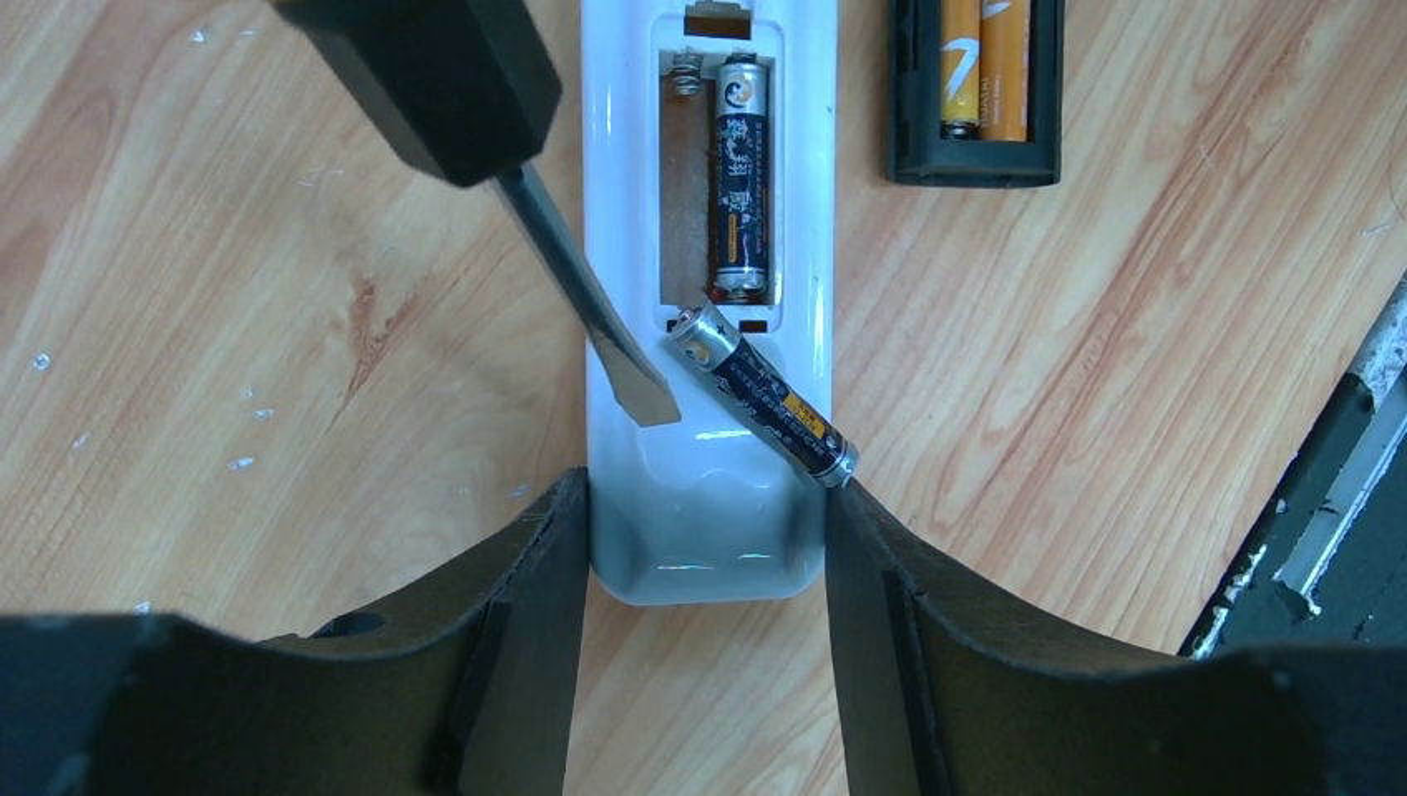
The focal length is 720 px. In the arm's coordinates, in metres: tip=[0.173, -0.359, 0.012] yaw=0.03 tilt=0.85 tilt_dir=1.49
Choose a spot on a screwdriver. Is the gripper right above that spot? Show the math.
Screwdriver: pixel (477, 120)
Going straight down, the gripper lands at: (709, 488)
Offset right in the picture ≈ -0.028 m
Offset up in the picture ≈ 0.041 m
Picture right, in the arm's axes = (cos(yaw), sin(yaw)) = (cos(0.03), sin(0.03)) = (1.000, 0.030)
Picture up, in the arm's axes = (-sin(yaw), cos(yaw)) = (-0.030, 1.000)
Move = offset right × picture right + offset up × picture up = -0.028 × (1.000, 0.030) + 0.041 × (-0.030, 1.000) = (-0.029, 0.040) m
New position = tip + move = (0.173, -0.359) + (-0.029, 0.040) = (0.144, -0.319) m
Length of the move = √((-0.029)² + 0.040²) = 0.049 m
Lined up (within 0.02 m)? 0.049 ≥ 0.02, so no
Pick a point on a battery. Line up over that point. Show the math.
Battery: pixel (749, 382)
Going straight down, the gripper lands at: (709, 488)
Offset right in the picture ≈ 0.005 m
Offset up in the picture ≈ 0.023 m
Picture right, in the arm's axes = (cos(yaw), sin(yaw)) = (cos(0.03), sin(0.03)) = (1.000, 0.030)
Picture up, in the arm's axes = (-sin(yaw), cos(yaw)) = (-0.030, 1.000)
Move = offset right × picture right + offset up × picture up = 0.005 × (1.000, 0.030) + 0.023 × (-0.030, 1.000) = (0.004, 0.023) m
New position = tip + move = (0.173, -0.359) + (0.004, 0.023) = (0.177, -0.336) m
Length of the move = √(0.004² + 0.023²) = 0.023 m
Lined up already (within 0.02 m)? 0.023 ≥ 0.02, so no
